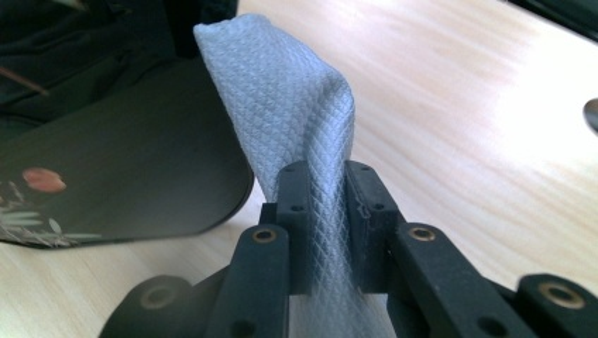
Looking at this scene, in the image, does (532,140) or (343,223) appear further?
(532,140)

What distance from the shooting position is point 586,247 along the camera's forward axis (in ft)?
0.715

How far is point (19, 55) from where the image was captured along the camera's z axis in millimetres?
264

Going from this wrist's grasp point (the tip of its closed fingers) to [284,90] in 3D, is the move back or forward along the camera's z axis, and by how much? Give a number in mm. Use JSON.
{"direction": "forward", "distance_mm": 19}

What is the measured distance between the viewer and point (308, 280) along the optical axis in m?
0.082

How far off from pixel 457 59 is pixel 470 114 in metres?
0.063

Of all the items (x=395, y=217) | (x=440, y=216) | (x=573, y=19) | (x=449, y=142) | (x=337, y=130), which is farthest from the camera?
(x=573, y=19)

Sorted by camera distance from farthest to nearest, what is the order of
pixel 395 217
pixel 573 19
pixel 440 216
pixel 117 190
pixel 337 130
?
pixel 573 19 → pixel 440 216 → pixel 117 190 → pixel 337 130 → pixel 395 217

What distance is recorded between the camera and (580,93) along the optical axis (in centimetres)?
27.7

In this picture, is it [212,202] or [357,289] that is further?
[212,202]

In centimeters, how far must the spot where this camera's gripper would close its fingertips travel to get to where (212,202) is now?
9.8

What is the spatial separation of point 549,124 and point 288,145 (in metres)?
0.267

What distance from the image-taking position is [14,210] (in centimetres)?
15.7

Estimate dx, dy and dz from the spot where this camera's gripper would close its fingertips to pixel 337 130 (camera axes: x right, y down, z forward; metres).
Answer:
(0.006, -0.023, 0.000)

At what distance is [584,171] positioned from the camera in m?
0.243

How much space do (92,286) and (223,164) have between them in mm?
122

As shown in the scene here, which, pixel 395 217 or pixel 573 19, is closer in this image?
pixel 395 217

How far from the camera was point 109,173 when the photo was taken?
16.5cm

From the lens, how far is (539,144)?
0.830 feet

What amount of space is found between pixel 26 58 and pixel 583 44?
1.705 feet

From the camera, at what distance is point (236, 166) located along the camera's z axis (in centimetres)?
17.7

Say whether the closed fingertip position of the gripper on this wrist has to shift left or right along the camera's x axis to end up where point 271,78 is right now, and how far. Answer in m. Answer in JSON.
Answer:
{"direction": "left", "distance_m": 0.021}

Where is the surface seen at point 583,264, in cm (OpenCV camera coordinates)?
(20.0, 6.6, 21.3)

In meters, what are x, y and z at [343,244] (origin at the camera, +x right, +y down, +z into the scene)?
(0.014, 0.022, 0.090)

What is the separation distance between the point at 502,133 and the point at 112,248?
315 mm

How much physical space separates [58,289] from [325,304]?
0.200 metres

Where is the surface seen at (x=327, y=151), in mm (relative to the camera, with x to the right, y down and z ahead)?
(11, -6, 106)
